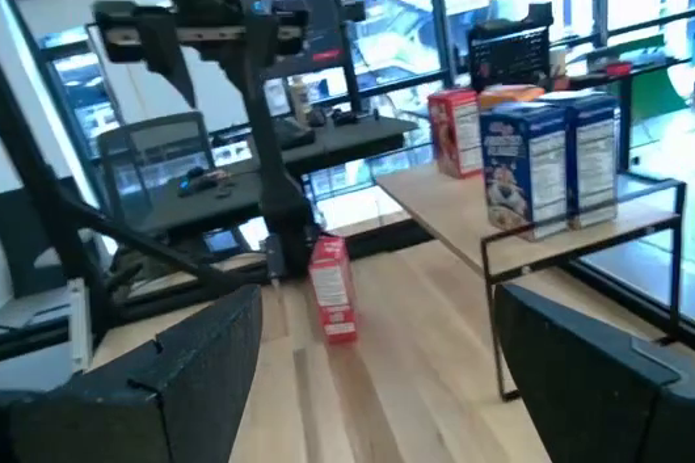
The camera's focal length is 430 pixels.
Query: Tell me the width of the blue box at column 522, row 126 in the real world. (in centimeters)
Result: 7.6 cm.
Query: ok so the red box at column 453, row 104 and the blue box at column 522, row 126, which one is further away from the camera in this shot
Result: The red box.
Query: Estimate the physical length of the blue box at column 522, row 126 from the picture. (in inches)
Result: 4.4 in.
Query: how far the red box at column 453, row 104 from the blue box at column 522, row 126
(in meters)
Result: 0.234 m.
